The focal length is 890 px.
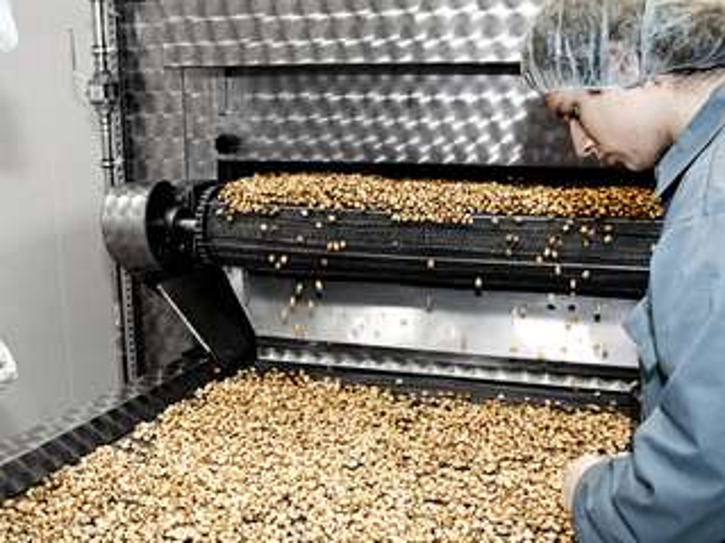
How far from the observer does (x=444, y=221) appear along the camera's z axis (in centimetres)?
228

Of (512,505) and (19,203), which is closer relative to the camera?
(512,505)

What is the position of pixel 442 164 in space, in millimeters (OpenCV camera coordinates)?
(232, -312, 2674)

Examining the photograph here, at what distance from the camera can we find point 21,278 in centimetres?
350

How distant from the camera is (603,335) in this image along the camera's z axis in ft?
8.26

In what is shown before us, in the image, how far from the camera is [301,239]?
236 cm

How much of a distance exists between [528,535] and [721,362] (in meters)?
0.73

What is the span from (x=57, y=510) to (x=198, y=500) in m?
0.30

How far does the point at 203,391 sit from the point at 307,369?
352mm

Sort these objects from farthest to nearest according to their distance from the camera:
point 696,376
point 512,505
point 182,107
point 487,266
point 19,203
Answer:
1. point 19,203
2. point 182,107
3. point 487,266
4. point 512,505
5. point 696,376

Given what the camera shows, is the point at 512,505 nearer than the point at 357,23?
Yes

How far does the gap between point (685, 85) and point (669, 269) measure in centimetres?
38

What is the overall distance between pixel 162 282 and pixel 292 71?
760 mm

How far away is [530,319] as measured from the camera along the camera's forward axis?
8.44ft

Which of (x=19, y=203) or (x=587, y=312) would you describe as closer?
(x=587, y=312)

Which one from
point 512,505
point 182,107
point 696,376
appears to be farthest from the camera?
point 182,107

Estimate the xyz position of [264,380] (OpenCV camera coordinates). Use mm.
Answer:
(-294, 328, 2639)

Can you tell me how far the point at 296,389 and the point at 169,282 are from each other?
18.9 inches

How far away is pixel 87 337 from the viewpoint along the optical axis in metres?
3.94

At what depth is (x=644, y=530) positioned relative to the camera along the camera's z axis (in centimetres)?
128

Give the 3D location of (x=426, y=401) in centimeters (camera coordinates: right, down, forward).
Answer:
(18, 37, 250)

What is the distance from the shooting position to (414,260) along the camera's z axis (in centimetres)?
229

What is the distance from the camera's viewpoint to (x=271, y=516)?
182cm
